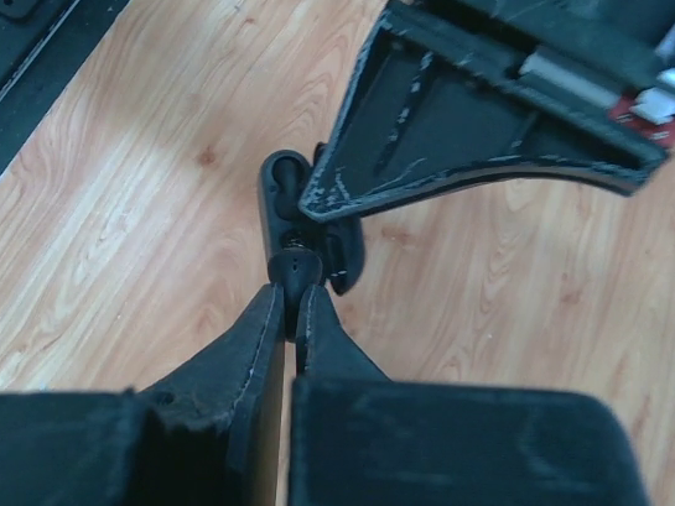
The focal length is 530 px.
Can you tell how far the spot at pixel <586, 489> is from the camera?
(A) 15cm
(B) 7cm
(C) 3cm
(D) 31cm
(C)
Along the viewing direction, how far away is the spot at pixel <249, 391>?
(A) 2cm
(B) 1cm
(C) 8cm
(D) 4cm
(C)
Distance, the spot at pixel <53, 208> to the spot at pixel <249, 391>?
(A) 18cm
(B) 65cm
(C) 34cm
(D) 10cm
(C)
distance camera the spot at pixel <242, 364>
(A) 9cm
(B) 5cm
(A)
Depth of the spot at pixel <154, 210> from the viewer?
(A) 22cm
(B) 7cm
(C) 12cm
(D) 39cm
(D)
